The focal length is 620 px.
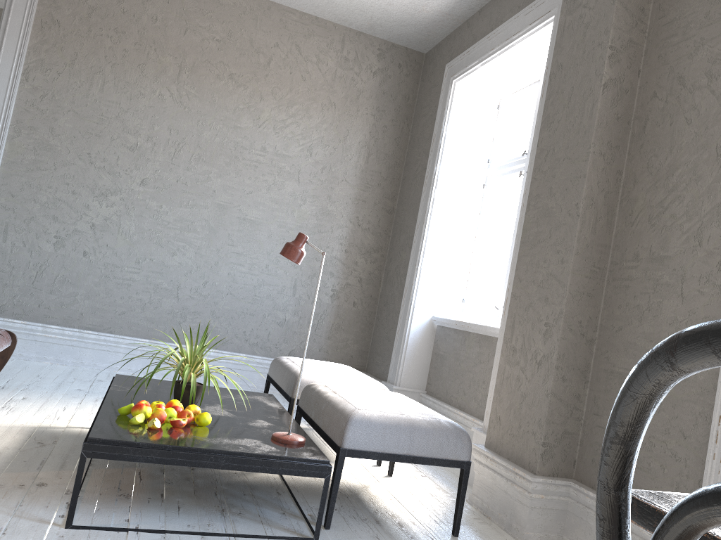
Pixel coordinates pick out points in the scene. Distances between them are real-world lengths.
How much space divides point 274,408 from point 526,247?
150cm

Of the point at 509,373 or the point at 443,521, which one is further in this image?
the point at 509,373

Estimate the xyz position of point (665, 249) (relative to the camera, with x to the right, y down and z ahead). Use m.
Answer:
(1.13, -0.08, 2.55)

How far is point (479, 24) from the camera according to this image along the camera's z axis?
15.7 ft

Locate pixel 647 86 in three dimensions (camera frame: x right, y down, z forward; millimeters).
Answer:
(1185, -840, 2843)

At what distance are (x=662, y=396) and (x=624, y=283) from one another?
2.51 m

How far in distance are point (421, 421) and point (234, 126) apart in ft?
11.6

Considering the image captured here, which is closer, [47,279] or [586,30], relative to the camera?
[586,30]

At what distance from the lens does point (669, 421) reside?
2354mm

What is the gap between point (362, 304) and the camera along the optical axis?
18.5 feet

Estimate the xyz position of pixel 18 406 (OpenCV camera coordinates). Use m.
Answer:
(-1.99, 0.74, 3.37)

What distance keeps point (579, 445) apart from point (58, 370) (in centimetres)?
369

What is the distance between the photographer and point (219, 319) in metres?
5.22

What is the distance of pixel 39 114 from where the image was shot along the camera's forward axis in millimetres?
4759

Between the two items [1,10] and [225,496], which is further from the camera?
[1,10]

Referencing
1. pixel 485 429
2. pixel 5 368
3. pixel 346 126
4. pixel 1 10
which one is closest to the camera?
pixel 485 429

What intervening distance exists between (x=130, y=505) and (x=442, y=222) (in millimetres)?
3245

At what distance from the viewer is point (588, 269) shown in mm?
2812

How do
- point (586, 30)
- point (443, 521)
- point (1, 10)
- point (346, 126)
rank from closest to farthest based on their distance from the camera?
1. point (443, 521)
2. point (586, 30)
3. point (346, 126)
4. point (1, 10)

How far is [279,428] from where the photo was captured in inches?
106

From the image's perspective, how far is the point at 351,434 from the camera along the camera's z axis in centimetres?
245

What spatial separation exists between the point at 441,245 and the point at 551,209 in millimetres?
1975

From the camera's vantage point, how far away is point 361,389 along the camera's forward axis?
3.05 meters
